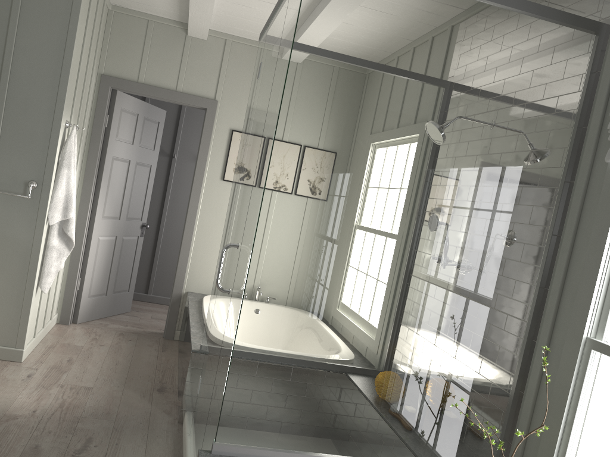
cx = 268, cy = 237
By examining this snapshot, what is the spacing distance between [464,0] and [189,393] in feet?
8.21

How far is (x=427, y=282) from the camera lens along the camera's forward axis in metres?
2.06

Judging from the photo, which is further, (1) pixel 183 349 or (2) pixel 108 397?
(1) pixel 183 349

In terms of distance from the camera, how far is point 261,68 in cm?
270

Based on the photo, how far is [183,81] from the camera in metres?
4.59

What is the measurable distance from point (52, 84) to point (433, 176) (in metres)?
2.65

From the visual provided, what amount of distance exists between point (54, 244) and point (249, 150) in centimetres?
191

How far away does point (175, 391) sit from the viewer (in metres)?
3.66

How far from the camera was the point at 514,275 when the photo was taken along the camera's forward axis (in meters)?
2.12

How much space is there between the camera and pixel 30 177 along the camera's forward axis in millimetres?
3518

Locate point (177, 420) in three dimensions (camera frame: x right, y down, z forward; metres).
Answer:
(-0.56, 1.12, 3.21)

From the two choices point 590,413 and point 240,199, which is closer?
point 590,413

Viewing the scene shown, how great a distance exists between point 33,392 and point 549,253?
293cm

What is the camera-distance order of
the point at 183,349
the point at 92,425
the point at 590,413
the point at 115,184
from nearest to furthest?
the point at 590,413 → the point at 92,425 → the point at 183,349 → the point at 115,184

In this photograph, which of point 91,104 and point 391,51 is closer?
point 391,51

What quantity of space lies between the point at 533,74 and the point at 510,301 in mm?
897

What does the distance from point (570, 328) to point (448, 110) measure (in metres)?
0.92

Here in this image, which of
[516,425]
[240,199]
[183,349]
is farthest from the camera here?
[183,349]

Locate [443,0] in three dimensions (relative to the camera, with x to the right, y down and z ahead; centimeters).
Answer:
(65, -87, 195)

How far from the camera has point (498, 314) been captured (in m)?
2.12

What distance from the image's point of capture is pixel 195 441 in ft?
8.43

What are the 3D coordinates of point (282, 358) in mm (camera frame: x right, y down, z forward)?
(52, 461, 1992)

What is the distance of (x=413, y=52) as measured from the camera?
1950 millimetres
